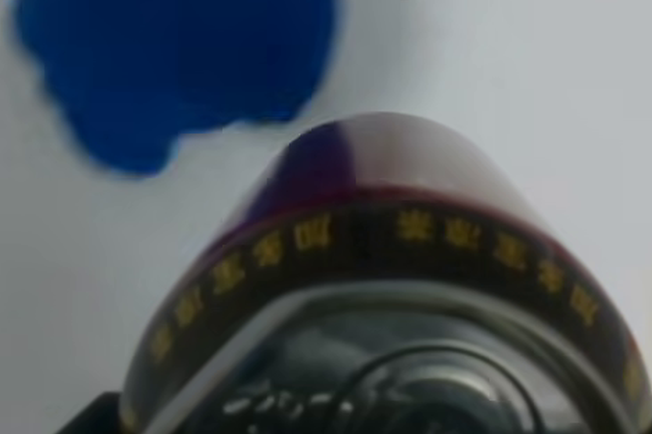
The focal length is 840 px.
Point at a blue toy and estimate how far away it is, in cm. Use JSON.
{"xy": [174, 22], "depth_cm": 24.9}
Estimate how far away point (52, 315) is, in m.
0.274
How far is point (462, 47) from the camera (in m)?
0.269
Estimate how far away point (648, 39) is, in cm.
27.5
